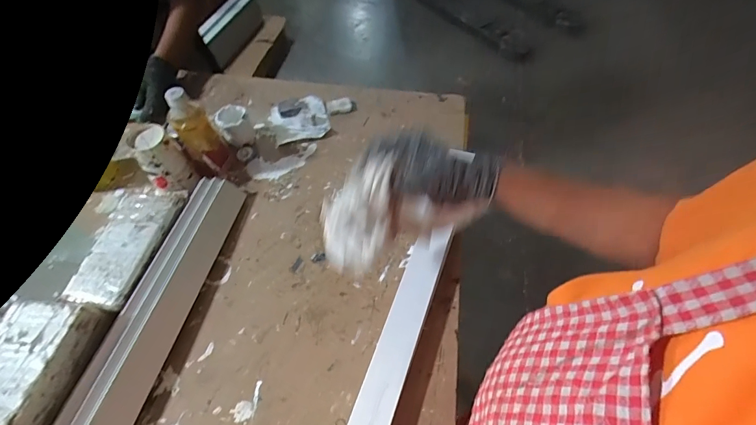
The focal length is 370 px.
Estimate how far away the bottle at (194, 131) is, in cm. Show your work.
Opposite edges: (167, 89), (225, 174)
Real size parallel to the image plane: about 18.7 cm
Size in the image = sqrt((225 - 167)^2 + (174 - 89)^2) = 103 px
Distance from the camera = focal length * real size / size in the image = 370 * 18.7 / 103 = 67.2 cm
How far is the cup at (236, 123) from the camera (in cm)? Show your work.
Opposite edges: (225, 105), (242, 146)
Real size parallel to the image plane: about 9.1 cm
Size in the image = sqrt((242 - 225)^2 + (146 - 105)^2) = 44 px
Distance from the camera = focal length * real size / size in the image = 370 * 9.1 / 44 = 76.5 cm
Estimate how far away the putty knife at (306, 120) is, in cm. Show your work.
Opposite edges: (268, 124), (355, 108)
Real size parallel to the image plane: about 19.4 cm
Size in the image = sqrt((355 - 268)^2 + (124 - 108)^2) = 88 px
Distance from the camera = focal length * real size / size in the image = 370 * 19.4 / 88 = 81.6 cm
